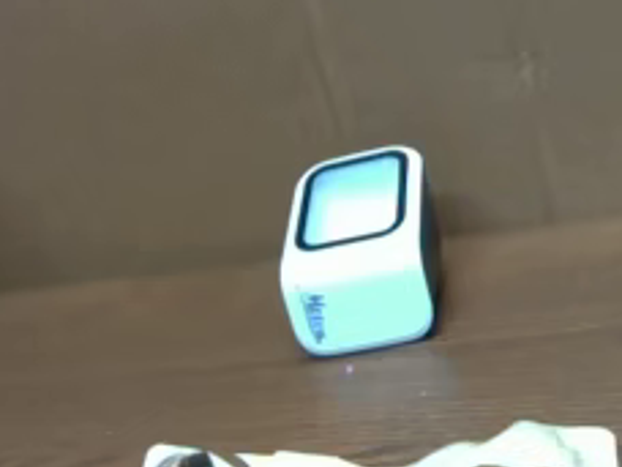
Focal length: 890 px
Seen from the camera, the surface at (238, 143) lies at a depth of 726 millimeters.
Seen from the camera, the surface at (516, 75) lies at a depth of 601 millimeters.
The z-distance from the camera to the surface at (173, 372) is 608 millimeters.
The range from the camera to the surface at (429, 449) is 428 millimeters.
